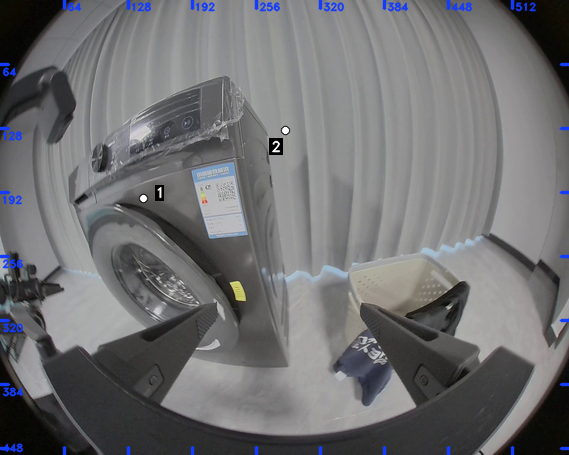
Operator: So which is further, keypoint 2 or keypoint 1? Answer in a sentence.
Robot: Of the two, keypoint 2 and keypoint 1, the farther is keypoint 2.
